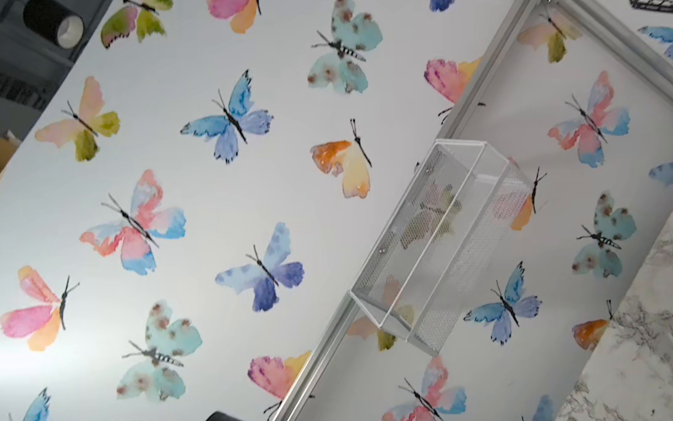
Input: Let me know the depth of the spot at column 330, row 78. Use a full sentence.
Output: The distance from the camera to the spot at column 330, row 78 comes out to 27.9 inches.
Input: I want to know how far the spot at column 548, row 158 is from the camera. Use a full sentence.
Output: The distance from the camera to the spot at column 548, row 158 comes out to 26.7 inches.
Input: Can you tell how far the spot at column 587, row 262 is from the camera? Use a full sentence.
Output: From the viewpoint of this photo, the spot at column 587, row 262 is 26.4 inches away.
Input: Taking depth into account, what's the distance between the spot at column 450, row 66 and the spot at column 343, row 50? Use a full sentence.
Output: Measured in 3D, the distance from the spot at column 450, row 66 to the spot at column 343, row 50 is 7.0 inches.
